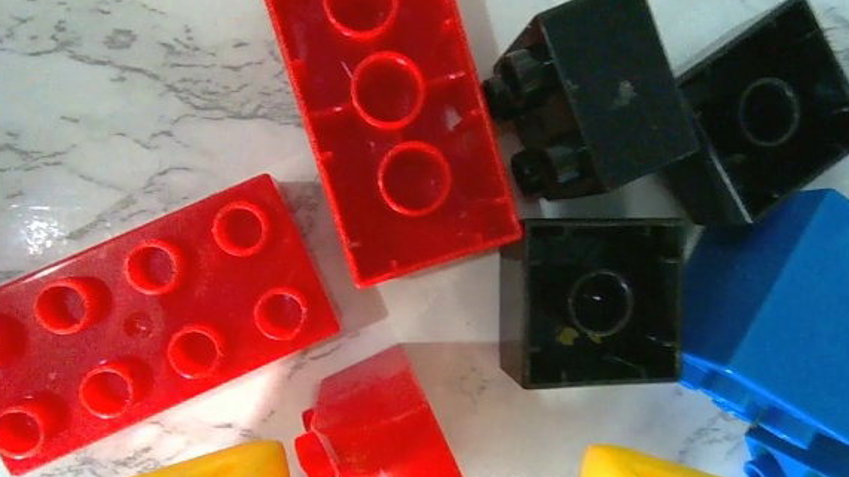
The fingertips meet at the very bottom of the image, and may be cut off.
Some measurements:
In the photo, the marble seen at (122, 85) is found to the left of the gripper.
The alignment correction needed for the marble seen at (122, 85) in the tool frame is 6.3 cm to the left and 5.2 cm up.
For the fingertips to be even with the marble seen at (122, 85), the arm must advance 5.1 cm.
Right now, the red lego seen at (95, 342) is 6.2 cm from the gripper tips.
